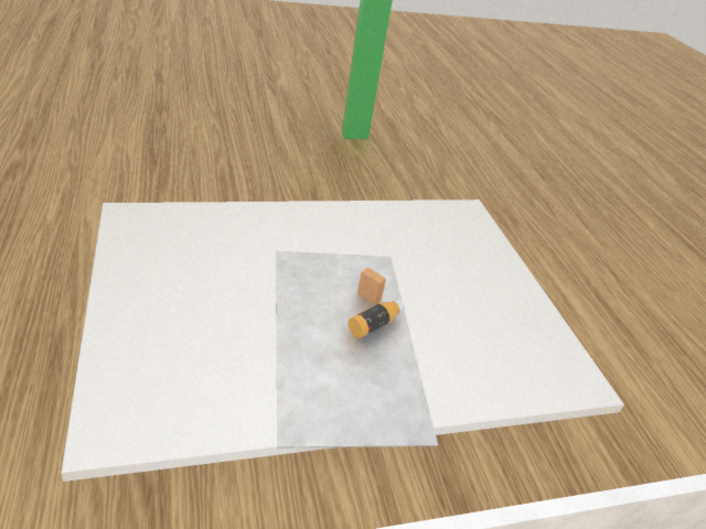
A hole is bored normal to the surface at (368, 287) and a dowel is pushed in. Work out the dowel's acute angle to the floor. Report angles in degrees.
0 deg

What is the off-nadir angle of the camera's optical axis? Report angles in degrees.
52 deg

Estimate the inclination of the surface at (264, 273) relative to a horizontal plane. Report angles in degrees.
0 deg

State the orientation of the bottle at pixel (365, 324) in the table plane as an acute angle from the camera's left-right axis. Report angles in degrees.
40 deg

